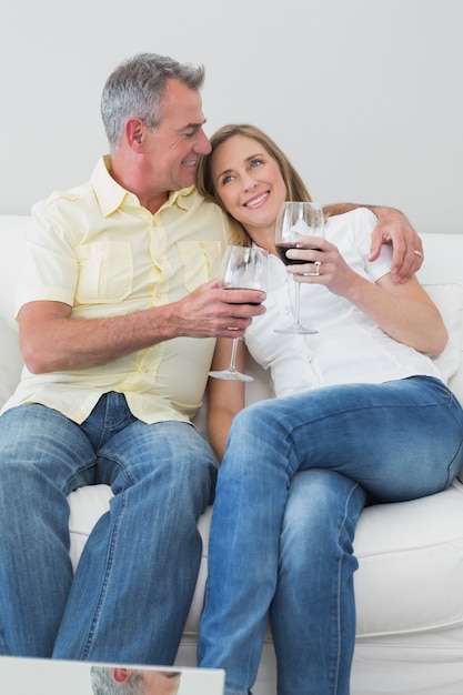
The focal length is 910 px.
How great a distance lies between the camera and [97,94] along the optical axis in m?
2.77

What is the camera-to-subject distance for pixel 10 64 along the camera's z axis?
9.04ft

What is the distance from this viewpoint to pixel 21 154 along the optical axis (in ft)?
9.21

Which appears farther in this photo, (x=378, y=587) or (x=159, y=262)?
(x=159, y=262)

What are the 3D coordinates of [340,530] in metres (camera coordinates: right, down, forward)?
(0.19, 0.33, 1.62)

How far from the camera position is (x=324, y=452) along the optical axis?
5.71 feet

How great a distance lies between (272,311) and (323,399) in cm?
43

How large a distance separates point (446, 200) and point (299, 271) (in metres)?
1.24

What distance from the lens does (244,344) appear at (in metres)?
2.30

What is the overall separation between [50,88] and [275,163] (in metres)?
0.90

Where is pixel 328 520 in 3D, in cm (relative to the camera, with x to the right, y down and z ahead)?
(17, 31, 161)

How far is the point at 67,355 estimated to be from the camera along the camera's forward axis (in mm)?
2014

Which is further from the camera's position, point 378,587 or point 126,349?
point 126,349

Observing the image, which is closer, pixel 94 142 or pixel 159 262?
pixel 159 262

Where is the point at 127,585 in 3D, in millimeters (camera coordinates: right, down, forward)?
(-181, 414, 1579)

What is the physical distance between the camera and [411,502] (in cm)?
185

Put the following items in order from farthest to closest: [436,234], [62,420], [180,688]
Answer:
[436,234] → [62,420] → [180,688]

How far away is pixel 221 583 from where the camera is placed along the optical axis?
5.05ft

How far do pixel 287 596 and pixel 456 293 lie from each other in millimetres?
1085

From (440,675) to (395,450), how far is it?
0.45 meters

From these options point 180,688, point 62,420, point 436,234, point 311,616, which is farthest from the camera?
point 436,234

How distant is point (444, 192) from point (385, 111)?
0.32m

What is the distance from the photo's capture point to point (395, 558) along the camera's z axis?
1701mm
